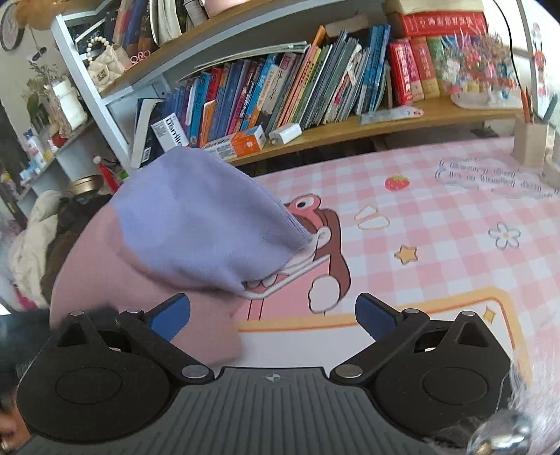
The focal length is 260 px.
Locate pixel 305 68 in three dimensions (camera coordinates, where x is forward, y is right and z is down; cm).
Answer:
(44.4, 6.6, -32.9)

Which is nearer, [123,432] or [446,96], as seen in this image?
[123,432]

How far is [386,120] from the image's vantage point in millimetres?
423

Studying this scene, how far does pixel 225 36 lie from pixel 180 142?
0.273 m

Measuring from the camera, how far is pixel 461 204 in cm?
26.6

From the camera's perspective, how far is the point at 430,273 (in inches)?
8.78

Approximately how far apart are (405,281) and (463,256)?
2.90 inches

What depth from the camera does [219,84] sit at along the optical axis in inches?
19.56

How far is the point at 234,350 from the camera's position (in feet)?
0.773

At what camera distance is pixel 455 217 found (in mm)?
257

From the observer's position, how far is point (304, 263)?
0.301m

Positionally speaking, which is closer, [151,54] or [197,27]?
[197,27]

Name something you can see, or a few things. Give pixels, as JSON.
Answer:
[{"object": "ribbed lavender hem", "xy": [280, 223]}]

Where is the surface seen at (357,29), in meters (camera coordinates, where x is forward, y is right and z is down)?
(0.397, 0.176, -0.422)

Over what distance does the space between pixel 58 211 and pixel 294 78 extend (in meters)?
0.784

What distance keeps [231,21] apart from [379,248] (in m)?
0.472

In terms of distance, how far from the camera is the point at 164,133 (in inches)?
21.09

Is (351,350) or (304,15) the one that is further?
(304,15)
